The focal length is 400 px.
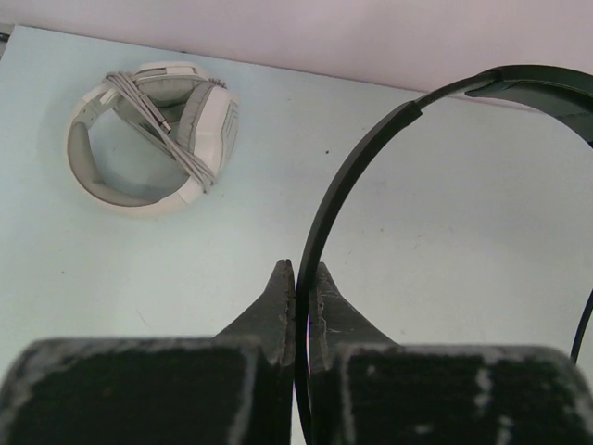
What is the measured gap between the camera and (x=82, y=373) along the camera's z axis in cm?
3.3

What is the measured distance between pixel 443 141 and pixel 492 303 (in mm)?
253

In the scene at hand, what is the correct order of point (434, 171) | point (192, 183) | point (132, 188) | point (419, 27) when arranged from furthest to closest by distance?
1. point (434, 171)
2. point (419, 27)
3. point (132, 188)
4. point (192, 183)

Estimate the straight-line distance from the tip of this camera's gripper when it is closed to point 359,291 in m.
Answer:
0.37

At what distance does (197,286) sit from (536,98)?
41.8 centimetres

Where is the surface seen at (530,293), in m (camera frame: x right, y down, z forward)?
(0.328, 0.099, 0.543)

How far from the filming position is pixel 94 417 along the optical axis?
3.1 centimetres

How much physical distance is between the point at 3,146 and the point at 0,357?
251 millimetres

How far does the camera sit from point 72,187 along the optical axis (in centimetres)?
49.0

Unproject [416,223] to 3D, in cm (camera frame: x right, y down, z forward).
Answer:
(16.8, 0.2, 55.1)

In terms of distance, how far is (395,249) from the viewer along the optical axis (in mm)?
532

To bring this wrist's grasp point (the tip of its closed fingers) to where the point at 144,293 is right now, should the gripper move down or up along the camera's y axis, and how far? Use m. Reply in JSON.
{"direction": "down", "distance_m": 0.063}

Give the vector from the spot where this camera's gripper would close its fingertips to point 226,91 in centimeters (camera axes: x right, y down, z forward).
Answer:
(-8.4, -17.2, 32.0)

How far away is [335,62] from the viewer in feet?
1.97

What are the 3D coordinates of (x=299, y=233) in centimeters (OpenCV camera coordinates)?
(0.5, 1.4, 51.8)

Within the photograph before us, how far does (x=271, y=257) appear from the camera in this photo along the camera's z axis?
0.50 m

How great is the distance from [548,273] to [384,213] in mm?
257

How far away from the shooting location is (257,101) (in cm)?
58.0

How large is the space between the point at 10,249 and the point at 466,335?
0.56 metres

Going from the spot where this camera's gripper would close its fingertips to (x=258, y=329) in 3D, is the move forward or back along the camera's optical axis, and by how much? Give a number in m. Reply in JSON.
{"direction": "back", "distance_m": 0.065}

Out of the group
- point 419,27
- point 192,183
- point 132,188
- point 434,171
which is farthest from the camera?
point 434,171

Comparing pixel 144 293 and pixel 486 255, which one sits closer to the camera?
pixel 144 293

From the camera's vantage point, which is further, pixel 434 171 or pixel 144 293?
pixel 434 171

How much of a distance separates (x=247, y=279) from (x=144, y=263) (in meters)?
0.12

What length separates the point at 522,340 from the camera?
1.693 ft

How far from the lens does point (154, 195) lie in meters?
0.50

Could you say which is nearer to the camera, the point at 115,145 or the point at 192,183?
the point at 192,183
